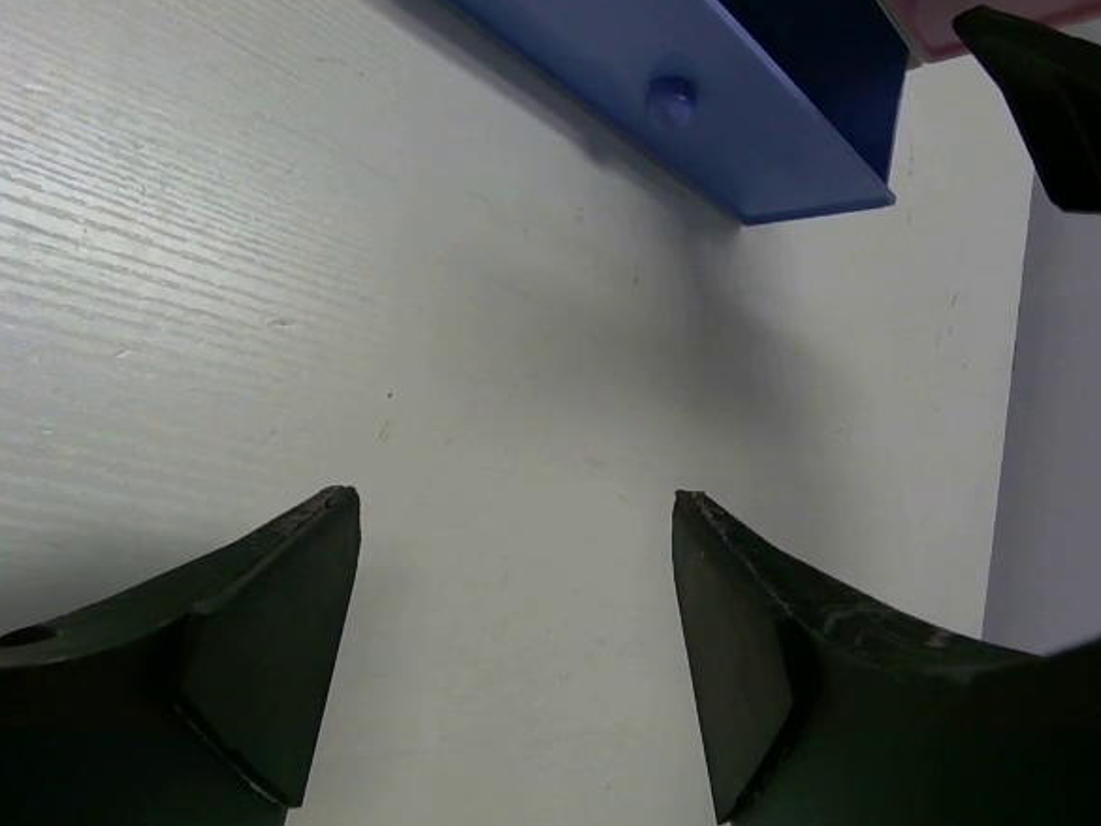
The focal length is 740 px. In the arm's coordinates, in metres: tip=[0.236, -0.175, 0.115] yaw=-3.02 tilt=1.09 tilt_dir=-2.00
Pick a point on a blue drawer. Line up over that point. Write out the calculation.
Blue drawer: pixel (755, 81)
Going straight down, the gripper lands at: (282, 472)
Offset right in the picture ~ 0.139 m
Offset up in the picture ~ 0.135 m
Picture right, in the arm's axes = (cos(yaw), sin(yaw)) = (cos(-3.02), sin(-3.02)) = (-0.993, -0.121)
Picture up, in the arm's axes = (-sin(yaw), cos(yaw)) = (0.121, -0.993)
Move = offset right * picture right + offset up * picture up = 0.139 * (-0.993, -0.121) + 0.135 * (0.121, -0.993) = (-0.122, -0.151) m
Target = tip + move = (0.236, -0.175) + (-0.122, -0.151) = (0.114, -0.326) m
Length of the move = sqrt((-0.122)**2 + (-0.151)**2) = 0.194 m
Lined up to begin with (within 0.02 m)? 0.194 >= 0.02, so no
